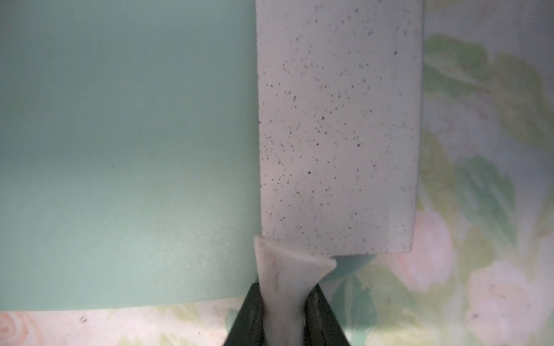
Query: Tell me if the tabletop located at x=480, y=150 is beyond 3.7 centimeters from the camera. Answer yes or no.
Result: Yes
Query: Could you tell me how far apart the surface at x=76, y=271 and the knife located at x=339, y=125 really are?
Result: 15.4 centimeters
Query: How much distance lies between the tabletop located at x=480, y=150 and the cutting board located at x=120, y=150, point to point?
Result: 16.8 centimeters
Query: What's the z-distance of the knife located at x=339, y=125 from the camera?
Result: 8.4 centimeters
Query: What's the z-distance of the surface at x=319, y=320 from the camera?
Result: 6.8 centimeters
Query: Tell me the distance between the camera and the cutting board located at x=120, y=150.
Result: 9.4 centimeters
Query: What's the distance to the surface at x=414, y=132 from the camera position?
Result: 8.2 centimeters
Query: Depth estimate for the surface at x=378, y=282, please.
Result: 9.8 centimeters
